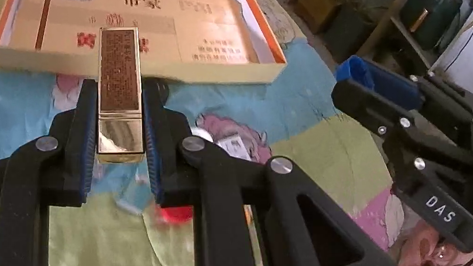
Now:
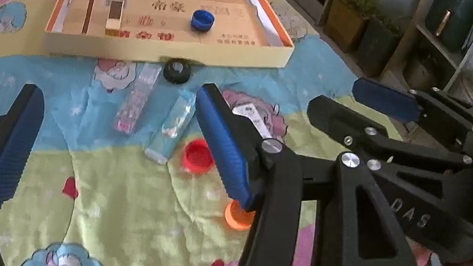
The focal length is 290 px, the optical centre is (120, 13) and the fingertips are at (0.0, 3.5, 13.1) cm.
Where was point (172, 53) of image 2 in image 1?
[146, 67]
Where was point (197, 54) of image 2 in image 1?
[175, 68]
